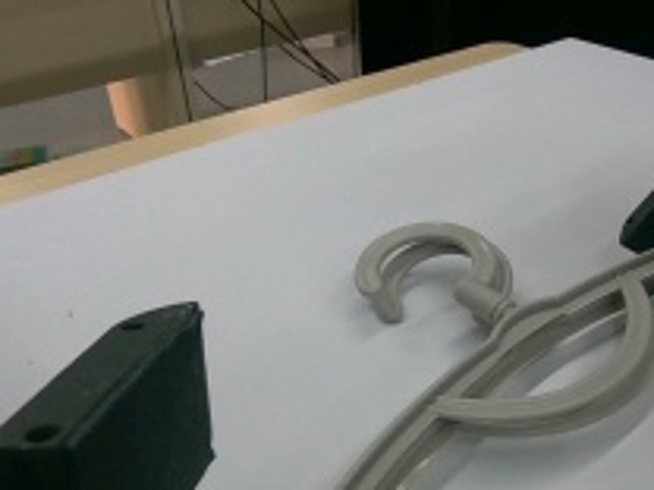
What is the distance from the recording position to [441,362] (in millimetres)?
285

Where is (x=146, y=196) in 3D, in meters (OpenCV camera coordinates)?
(-0.108, -0.029, 0.435)

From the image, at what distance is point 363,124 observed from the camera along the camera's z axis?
0.513m

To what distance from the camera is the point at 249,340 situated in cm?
30.8

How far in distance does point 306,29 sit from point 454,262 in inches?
59.02

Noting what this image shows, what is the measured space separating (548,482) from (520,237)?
16.8cm

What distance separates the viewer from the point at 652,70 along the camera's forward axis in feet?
1.918

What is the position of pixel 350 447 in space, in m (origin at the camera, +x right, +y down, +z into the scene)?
(0.009, 0.076, 0.251)

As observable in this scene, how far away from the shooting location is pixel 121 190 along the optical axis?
0.444 metres

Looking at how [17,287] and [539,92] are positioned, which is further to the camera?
[539,92]

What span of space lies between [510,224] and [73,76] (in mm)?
1351

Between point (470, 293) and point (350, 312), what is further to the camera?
point (350, 312)

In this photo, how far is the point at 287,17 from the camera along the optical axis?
5.610ft

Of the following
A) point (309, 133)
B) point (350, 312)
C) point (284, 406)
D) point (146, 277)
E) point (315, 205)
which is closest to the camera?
point (284, 406)

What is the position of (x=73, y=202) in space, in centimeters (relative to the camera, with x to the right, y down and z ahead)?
(-15.0, -2.4, 43.2)

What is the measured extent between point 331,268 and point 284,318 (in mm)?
46

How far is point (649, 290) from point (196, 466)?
0.256m

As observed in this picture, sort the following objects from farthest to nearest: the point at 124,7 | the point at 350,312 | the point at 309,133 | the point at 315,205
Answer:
the point at 124,7
the point at 309,133
the point at 315,205
the point at 350,312

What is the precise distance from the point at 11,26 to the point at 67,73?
0.133m

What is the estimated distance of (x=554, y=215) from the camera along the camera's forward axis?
38.4cm

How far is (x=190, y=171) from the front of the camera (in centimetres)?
46.0

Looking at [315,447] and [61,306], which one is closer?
[315,447]

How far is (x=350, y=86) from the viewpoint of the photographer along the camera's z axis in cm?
63.0
